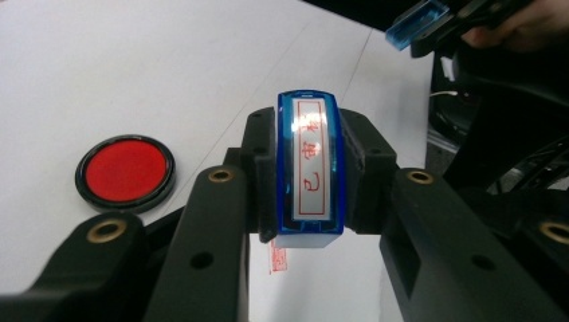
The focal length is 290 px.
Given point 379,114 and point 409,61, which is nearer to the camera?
point 379,114

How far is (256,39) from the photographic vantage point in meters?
0.384

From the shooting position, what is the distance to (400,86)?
389mm

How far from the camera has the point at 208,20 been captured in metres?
0.387

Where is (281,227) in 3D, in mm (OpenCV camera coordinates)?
(-1, 19, 85)

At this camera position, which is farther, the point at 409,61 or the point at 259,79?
the point at 409,61

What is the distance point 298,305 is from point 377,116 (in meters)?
0.232

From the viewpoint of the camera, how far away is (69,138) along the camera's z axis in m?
0.239

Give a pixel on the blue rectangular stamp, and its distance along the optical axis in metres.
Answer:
(309,172), 0.081 metres

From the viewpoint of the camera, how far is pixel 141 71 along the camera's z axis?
30.4 cm

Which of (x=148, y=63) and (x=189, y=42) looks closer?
(x=148, y=63)

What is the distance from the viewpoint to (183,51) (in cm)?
33.7

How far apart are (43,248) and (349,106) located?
0.998 ft

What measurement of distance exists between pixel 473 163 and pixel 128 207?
0.422 metres

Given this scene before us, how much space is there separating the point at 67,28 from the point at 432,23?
0.378 metres

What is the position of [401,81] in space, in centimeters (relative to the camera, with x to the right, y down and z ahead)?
(16.1, -11.0, 39.8)

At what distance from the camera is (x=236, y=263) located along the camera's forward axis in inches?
2.03

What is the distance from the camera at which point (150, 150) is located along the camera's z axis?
0.235m
